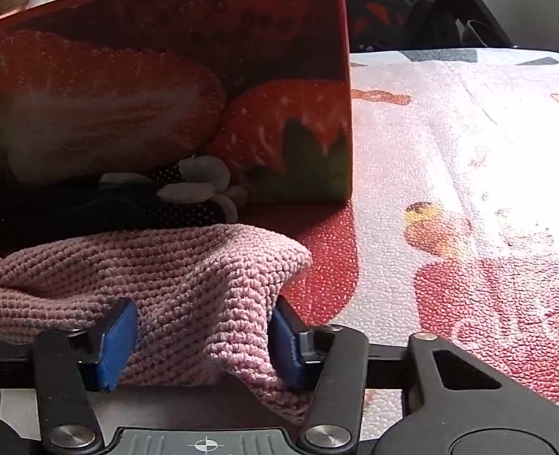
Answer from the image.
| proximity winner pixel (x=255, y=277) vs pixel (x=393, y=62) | Pixel (x=255, y=277). |
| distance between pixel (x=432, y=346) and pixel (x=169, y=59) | 169 millimeters. |
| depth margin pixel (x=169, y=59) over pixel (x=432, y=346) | 100 millimeters. |
